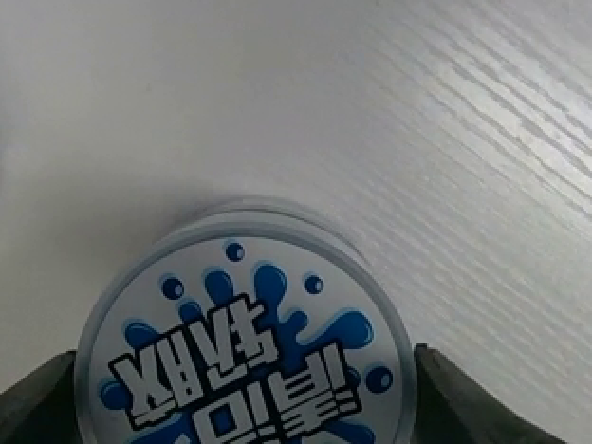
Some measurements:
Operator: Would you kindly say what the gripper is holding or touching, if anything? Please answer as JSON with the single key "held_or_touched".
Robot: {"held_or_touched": "round white container with a blue and white printed top"}
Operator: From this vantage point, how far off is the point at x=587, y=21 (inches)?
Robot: 8.0 inches
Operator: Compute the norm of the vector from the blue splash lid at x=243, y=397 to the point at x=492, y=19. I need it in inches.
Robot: 4.9 inches
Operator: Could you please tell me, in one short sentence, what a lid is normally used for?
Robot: A lid is normally used to close a container and protect what is inside.
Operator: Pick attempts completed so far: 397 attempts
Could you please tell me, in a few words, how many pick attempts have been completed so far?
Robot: 397 attempts
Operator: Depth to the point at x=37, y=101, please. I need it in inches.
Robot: 7.9 inches
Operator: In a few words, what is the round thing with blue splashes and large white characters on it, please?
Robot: A container's printed lid
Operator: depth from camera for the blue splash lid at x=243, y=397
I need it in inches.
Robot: 5.3 inches
